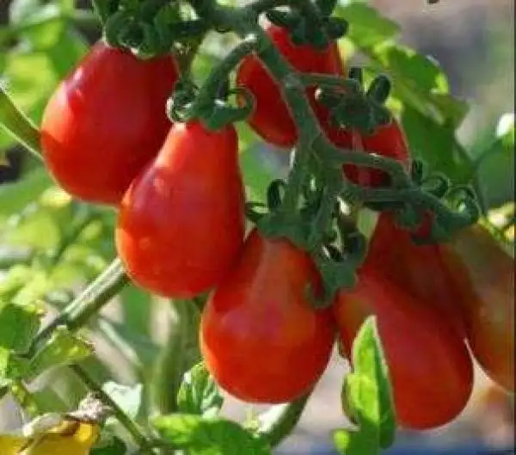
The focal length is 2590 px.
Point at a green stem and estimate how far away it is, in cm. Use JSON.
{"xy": [175, 357], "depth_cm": 92.0}
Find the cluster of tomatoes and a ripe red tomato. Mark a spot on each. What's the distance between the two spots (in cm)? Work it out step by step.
Cluster of tomatoes: at (254, 267), depth ≈ 70.5 cm
Ripe red tomato: at (184, 213), depth ≈ 69.9 cm
Difference in the image plane ≈ 2.4 cm
Depth difference = 70.5 − 69.9 = 0.6 cm
Distance = √(difference in the image plane² + depth difference²) = √(2.4² + 0.6²) = 2.5 cm
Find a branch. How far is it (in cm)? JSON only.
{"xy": [87, 302], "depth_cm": 75.6}
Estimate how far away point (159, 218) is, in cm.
69.8
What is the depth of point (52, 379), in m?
0.909
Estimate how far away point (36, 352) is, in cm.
72.5
